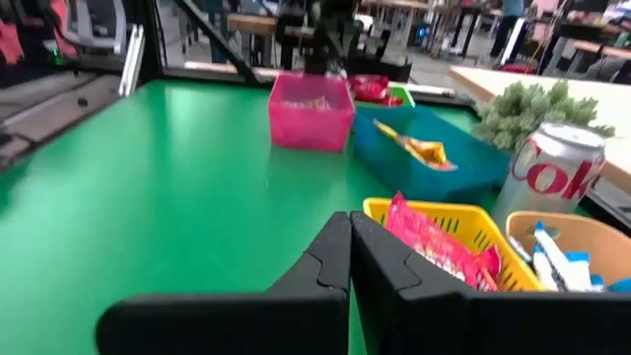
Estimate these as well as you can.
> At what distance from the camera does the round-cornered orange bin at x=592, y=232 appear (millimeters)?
It's roughly 288 mm from the lens.
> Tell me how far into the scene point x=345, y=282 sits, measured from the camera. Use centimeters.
Roughly 6.2 cm.
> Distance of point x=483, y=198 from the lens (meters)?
It's 0.412 m away.
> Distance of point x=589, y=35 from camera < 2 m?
nope
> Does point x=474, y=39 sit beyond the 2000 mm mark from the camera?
yep
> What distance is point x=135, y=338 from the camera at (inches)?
Depth: 1.4 in.
